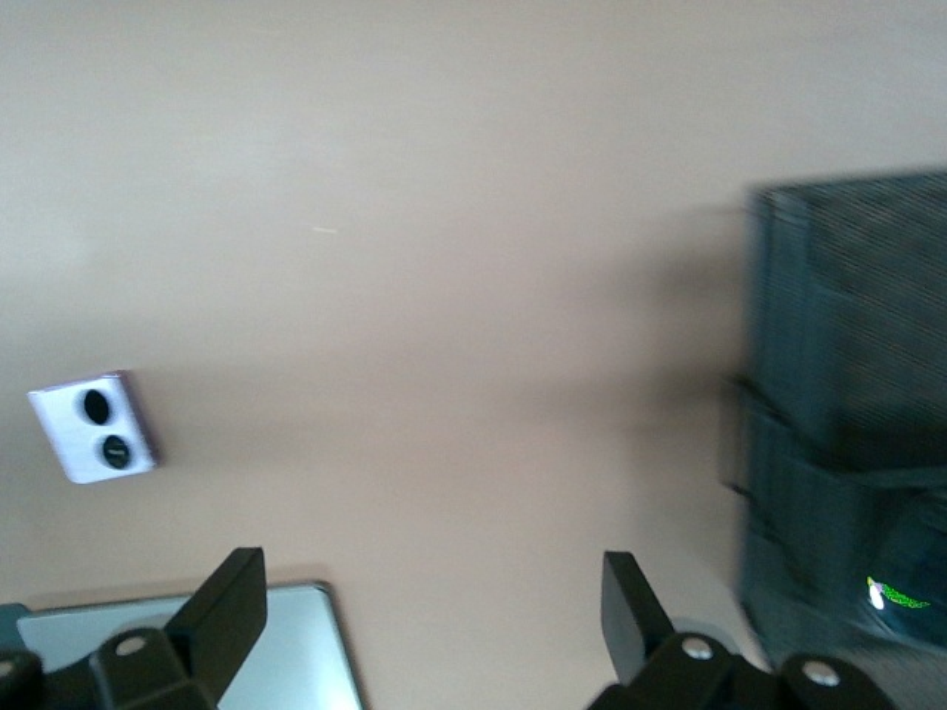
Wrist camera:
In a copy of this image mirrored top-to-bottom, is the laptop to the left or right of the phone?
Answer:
right
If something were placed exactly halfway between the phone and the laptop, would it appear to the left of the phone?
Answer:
no
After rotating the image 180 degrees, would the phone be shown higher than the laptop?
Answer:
no
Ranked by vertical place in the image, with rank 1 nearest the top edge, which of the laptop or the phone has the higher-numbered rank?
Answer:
the laptop
